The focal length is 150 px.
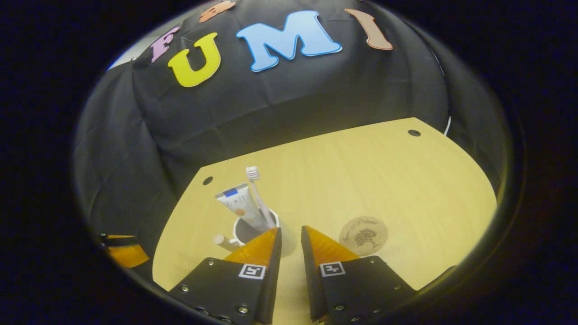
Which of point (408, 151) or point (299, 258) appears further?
point (408, 151)

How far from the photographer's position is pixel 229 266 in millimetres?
63

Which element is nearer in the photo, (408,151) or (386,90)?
(408,151)

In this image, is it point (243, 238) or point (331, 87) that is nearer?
point (243, 238)

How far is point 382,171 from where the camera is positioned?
319 mm

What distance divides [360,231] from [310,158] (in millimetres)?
307

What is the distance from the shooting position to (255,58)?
0.370 metres

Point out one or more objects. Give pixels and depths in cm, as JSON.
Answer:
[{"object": "cup", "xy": [236, 228], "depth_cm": 19.0}, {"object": "coaster", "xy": [363, 234], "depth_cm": 20.9}]

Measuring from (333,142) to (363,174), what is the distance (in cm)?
21.5

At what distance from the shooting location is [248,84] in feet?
1.451

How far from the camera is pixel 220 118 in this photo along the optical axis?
0.533 m

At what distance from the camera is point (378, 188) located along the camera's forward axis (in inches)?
11.15

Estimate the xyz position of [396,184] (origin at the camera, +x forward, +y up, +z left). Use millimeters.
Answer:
(269, -48, -248)

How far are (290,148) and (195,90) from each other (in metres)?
0.505

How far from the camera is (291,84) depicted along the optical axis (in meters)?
0.444

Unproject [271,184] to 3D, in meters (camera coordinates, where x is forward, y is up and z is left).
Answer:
(0.415, -0.062, 0.054)

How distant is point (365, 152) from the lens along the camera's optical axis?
0.401m

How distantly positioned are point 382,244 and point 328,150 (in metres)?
0.367
